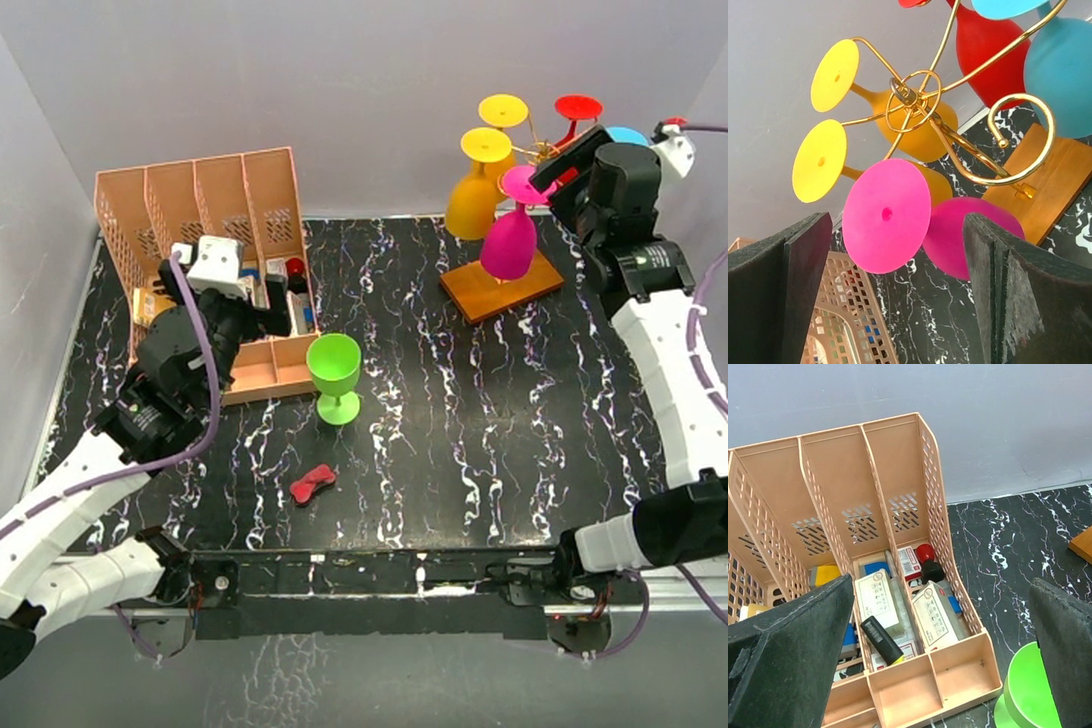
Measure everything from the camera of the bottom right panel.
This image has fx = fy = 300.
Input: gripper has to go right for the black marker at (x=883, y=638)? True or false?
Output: False
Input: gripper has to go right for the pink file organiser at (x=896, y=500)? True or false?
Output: False
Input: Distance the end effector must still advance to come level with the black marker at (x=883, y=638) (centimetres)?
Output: About 9.2 centimetres
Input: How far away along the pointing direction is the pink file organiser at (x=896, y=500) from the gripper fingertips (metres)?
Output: About 0.310 metres
